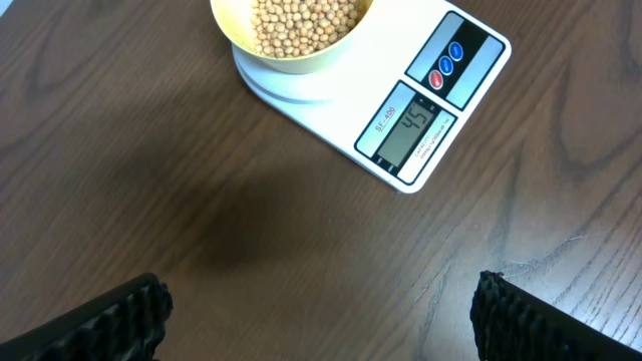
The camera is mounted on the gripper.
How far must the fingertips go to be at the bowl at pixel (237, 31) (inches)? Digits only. 8.3
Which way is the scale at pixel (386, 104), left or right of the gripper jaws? right
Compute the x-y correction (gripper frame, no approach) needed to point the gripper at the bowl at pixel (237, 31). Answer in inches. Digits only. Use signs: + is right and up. -2.5, 2.6
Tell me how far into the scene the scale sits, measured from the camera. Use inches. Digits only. 10.2
